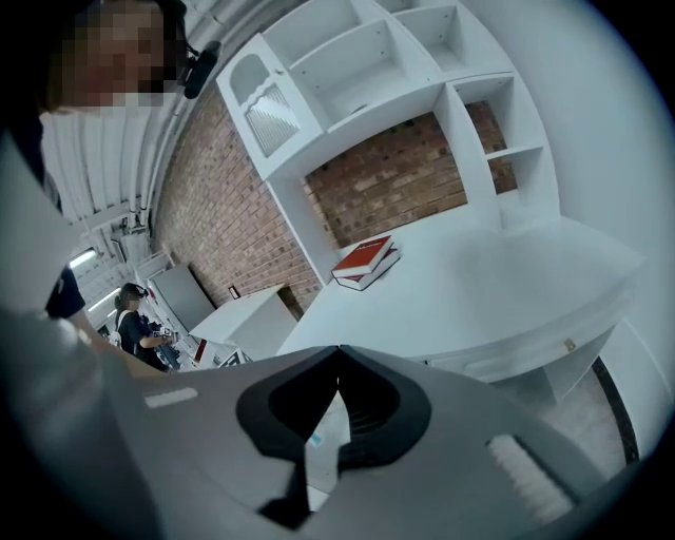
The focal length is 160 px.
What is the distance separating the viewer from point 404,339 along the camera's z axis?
0.28 metres

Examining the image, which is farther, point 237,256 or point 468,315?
point 237,256

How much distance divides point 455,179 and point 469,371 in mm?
758

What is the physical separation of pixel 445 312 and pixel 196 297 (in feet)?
8.38

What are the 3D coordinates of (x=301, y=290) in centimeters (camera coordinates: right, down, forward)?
(-29.4, 16.3, 120.1)

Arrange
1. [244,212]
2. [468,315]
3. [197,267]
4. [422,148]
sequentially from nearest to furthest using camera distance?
[468,315]
[422,148]
[244,212]
[197,267]

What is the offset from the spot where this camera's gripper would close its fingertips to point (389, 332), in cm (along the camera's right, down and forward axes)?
(11.3, 8.1, 20.8)

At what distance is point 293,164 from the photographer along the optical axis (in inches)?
21.14

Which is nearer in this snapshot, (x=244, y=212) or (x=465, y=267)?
(x=465, y=267)

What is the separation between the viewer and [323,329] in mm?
434

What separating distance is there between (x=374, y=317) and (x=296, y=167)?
0.64m

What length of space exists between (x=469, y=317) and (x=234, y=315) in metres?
1.32

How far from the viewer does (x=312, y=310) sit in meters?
0.56

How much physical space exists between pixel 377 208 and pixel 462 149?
456mm

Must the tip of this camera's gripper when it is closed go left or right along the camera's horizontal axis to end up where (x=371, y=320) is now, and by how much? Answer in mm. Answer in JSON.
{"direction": "right", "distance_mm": 87}

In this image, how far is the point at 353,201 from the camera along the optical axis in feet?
2.58

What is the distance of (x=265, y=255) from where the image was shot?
1160 mm

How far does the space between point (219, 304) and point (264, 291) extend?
1227mm

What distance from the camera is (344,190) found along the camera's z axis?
30.35 inches

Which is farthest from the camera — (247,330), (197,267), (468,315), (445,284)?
(197,267)

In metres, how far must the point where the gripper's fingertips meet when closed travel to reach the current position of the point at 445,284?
0.36

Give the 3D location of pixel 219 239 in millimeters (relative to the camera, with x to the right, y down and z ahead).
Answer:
(-1111, -274, 1269)

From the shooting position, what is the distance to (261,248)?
114.0 centimetres

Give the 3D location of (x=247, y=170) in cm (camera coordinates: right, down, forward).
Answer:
(-61.0, -65.8, 87.2)

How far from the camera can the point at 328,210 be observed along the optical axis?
0.85 m

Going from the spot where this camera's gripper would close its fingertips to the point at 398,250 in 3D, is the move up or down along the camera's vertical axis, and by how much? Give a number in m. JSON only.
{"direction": "up", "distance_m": 0.134}

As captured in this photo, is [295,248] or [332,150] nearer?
[332,150]
